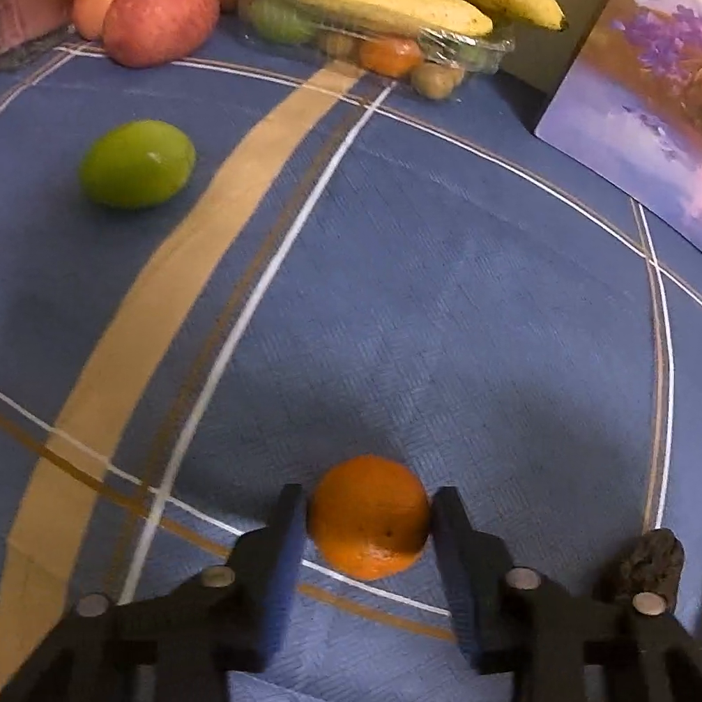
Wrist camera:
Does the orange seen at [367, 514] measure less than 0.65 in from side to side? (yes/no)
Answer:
No.
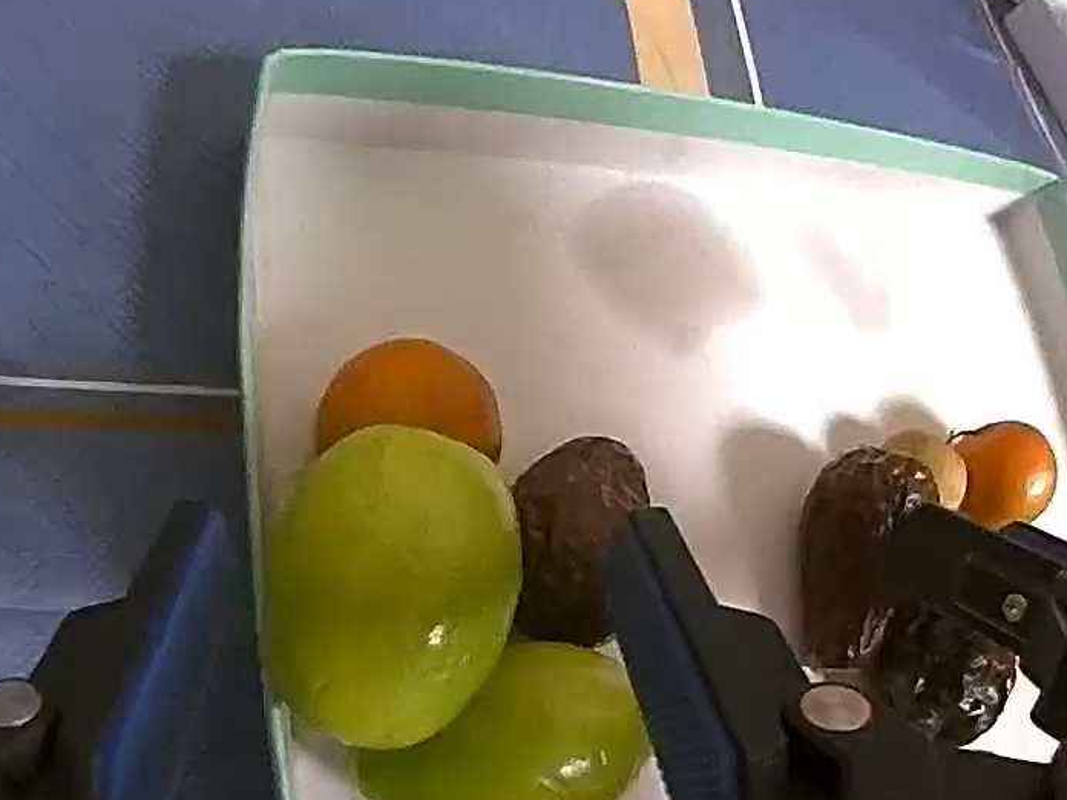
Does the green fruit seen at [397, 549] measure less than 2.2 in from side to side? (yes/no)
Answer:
Yes.
